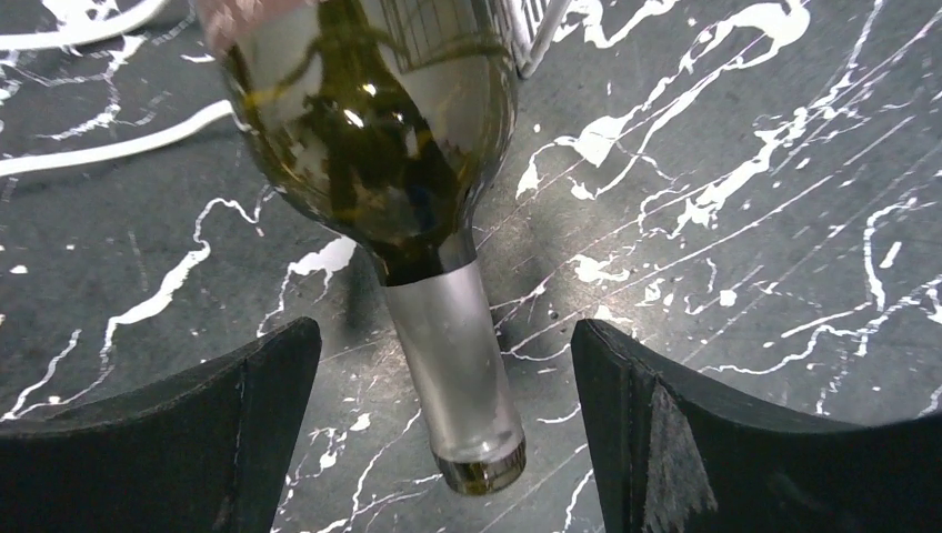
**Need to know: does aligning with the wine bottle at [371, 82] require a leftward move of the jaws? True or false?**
True.

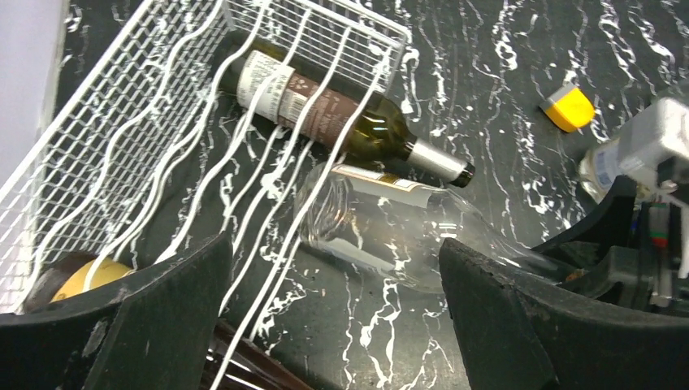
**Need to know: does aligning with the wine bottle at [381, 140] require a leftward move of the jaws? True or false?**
False.

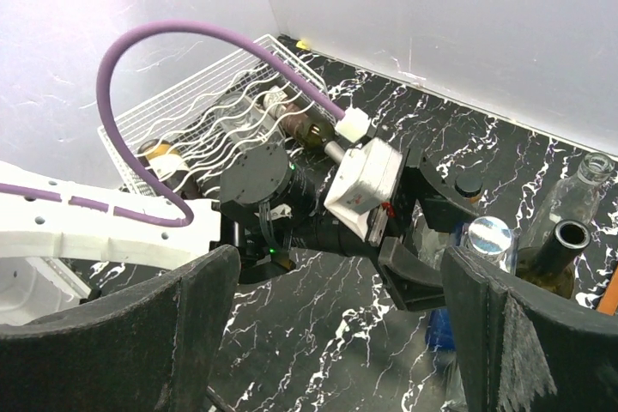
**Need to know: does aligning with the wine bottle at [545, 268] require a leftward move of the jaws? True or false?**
False.

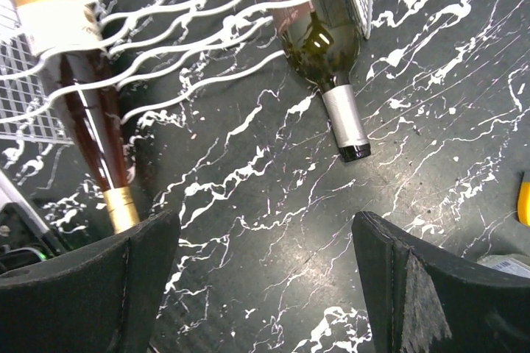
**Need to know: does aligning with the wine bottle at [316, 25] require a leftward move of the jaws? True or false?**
False.

